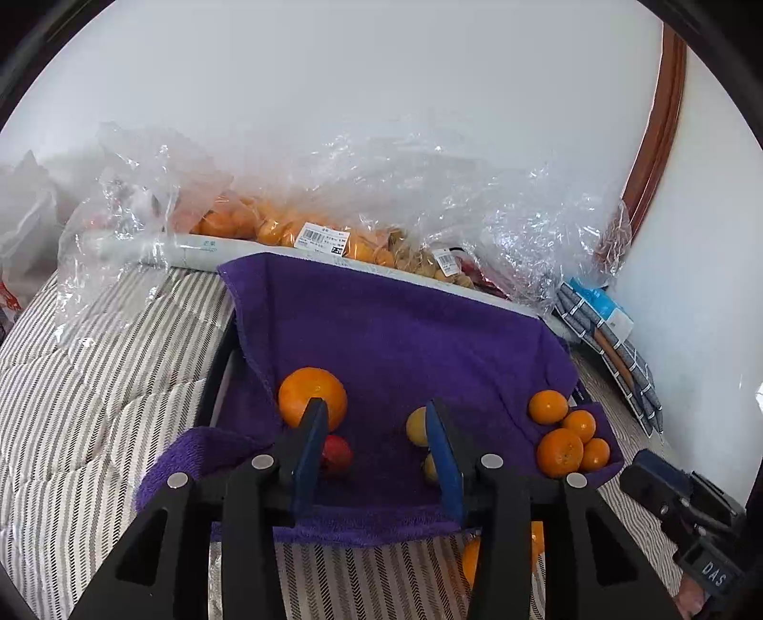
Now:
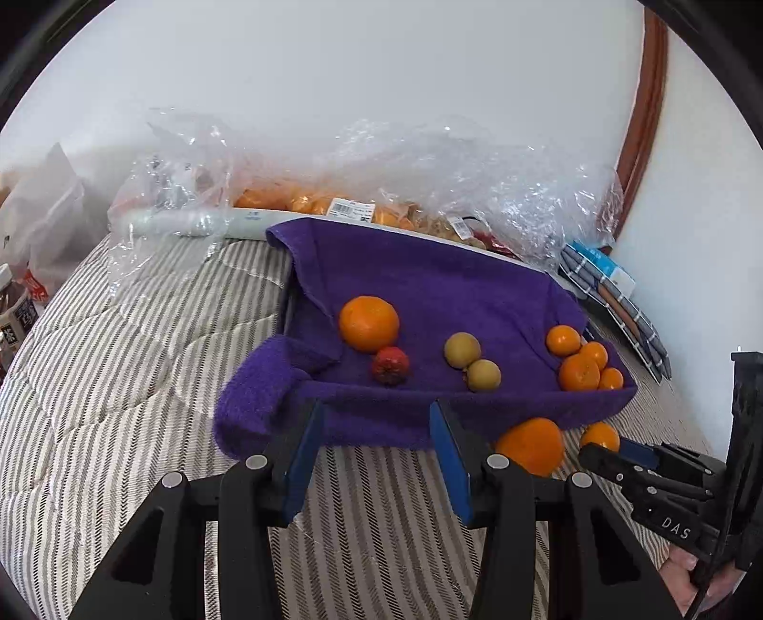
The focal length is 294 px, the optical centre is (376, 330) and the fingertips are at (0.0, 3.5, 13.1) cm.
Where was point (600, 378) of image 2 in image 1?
[584, 454]
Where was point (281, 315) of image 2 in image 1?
[212, 386]
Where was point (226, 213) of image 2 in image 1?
[180, 242]
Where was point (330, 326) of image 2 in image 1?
[269, 402]
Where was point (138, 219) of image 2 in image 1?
[92, 246]
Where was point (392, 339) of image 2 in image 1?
[334, 424]
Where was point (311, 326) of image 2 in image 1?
[248, 400]
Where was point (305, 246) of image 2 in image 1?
[253, 293]
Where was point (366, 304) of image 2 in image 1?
[306, 382]
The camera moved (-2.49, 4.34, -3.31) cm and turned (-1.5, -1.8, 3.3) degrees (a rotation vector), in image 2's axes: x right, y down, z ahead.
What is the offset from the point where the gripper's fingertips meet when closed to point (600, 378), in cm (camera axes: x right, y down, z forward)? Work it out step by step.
In image 1: (584, 454)
Lens distortion: too large to triangulate
Estimated depth ≈ 22.4 cm
Right of the camera ≈ 22.0 cm
Down from the camera ≈ 4.7 cm
Offset = (right, down, depth) − fingertips = (22.0, 4.7, 22.4) − (0.0, 3.5, 13.1) = (22.0, 1.2, 9.3) cm
Is that point where the fingertips would close? no
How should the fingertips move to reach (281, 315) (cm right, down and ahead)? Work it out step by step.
In image 1: (212, 386)
Lens distortion: too large to triangulate
Estimated depth ≈ 16.4 cm
Right of the camera ≈ -5.5 cm
Down from the camera ≈ -0.9 cm
Offset = (right, down, depth) − fingertips = (-5.5, -0.9, 16.4) − (0.0, 3.5, 13.1) = (-5.5, -4.4, 3.3) cm
Is that point where the fingertips would close? no
